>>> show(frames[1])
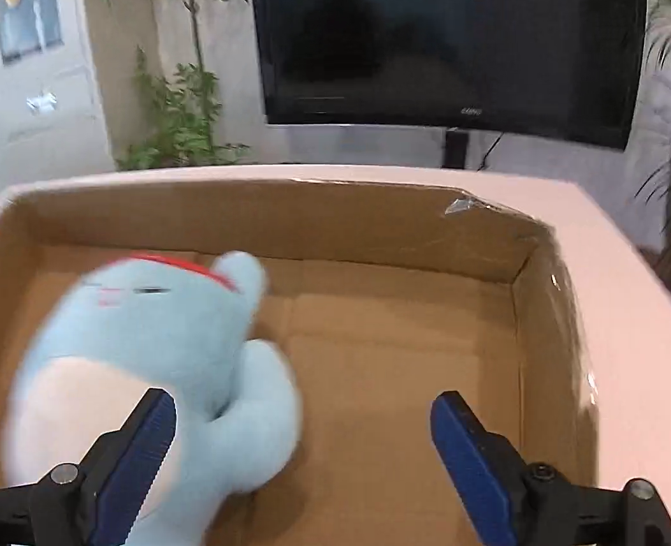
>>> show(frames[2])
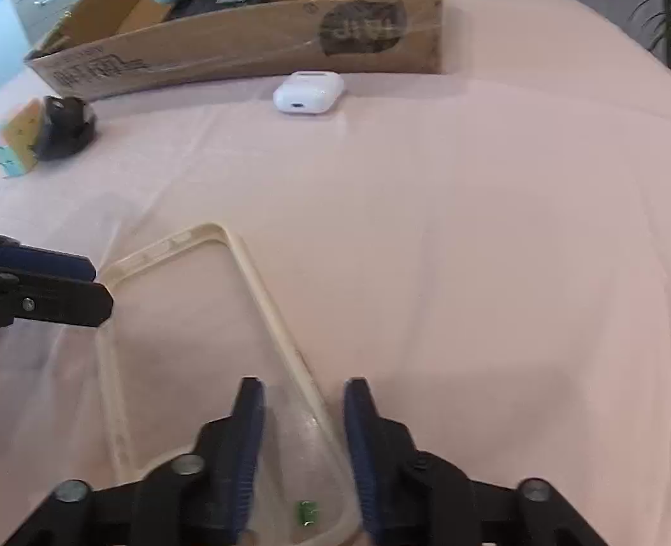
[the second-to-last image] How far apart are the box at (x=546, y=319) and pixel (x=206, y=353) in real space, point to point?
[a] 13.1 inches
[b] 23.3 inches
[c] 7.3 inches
c
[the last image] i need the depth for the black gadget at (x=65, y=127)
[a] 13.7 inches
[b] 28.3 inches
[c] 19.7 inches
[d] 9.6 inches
d
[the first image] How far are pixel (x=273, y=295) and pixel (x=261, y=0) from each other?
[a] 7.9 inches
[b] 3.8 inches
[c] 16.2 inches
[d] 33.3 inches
d
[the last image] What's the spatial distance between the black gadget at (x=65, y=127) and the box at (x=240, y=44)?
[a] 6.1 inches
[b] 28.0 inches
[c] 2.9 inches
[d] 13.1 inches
a
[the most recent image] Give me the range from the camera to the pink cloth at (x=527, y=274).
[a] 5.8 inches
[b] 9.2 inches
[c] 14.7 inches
a
